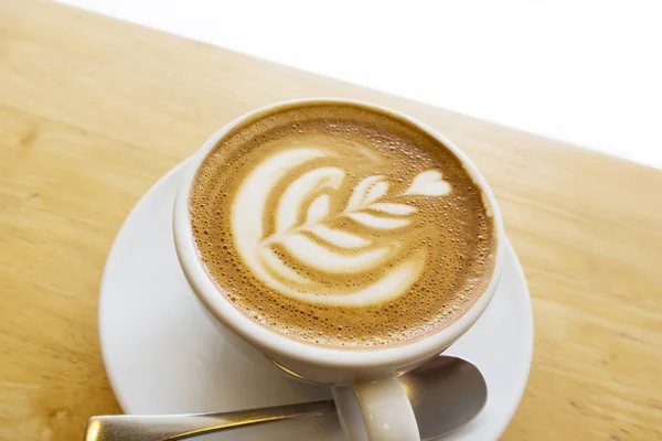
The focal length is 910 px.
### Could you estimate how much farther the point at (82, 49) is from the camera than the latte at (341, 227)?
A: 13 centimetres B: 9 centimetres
B

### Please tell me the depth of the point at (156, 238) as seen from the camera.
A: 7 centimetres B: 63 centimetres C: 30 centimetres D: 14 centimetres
C

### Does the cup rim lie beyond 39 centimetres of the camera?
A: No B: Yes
A

